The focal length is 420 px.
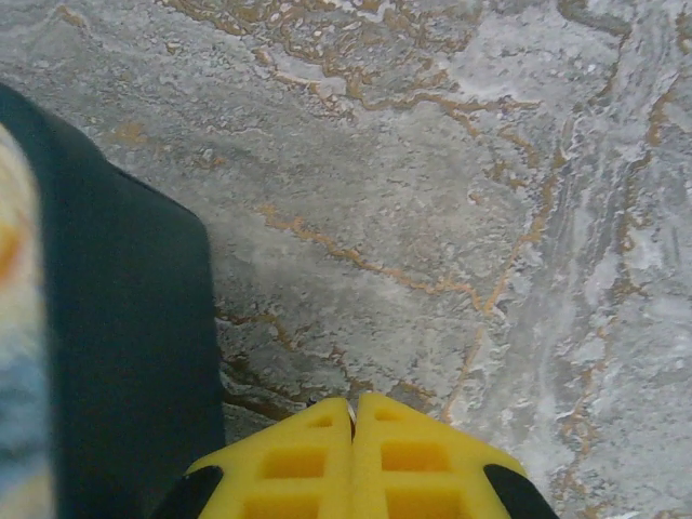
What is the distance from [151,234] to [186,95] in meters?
0.07

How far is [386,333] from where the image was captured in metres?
0.12

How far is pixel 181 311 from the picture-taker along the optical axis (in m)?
0.09

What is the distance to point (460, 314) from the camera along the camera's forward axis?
0.13 metres

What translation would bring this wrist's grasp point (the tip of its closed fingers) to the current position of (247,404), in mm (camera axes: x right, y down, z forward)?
(-30, 6, 27)

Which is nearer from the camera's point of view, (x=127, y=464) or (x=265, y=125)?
(x=127, y=464)

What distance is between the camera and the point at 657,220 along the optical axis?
5.17 inches

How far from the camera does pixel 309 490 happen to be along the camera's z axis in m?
0.06

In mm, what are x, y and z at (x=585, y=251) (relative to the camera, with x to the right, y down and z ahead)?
(73, -3, 129)

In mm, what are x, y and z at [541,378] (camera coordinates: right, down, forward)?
(58, 36, 126)

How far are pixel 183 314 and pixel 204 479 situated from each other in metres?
0.04

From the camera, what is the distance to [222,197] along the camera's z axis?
12.4 centimetres

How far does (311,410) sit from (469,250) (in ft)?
0.23

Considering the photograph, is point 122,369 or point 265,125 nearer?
point 122,369

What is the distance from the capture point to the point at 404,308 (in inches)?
4.92

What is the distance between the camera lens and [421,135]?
128 mm

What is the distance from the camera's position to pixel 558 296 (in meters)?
0.13

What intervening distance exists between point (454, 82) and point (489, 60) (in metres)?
0.01

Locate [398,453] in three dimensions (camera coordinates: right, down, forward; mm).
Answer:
(9, 33, 72)

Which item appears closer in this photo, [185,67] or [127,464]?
[127,464]

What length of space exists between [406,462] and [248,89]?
109mm

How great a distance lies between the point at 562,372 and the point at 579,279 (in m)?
0.03

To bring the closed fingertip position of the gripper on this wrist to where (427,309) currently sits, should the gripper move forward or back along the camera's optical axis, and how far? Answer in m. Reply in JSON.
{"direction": "forward", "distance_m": 0.032}

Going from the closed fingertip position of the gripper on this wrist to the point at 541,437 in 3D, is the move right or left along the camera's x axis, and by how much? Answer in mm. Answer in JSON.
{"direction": "right", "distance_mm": 57}

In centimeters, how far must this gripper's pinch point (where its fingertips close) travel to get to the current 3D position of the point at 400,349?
3.5
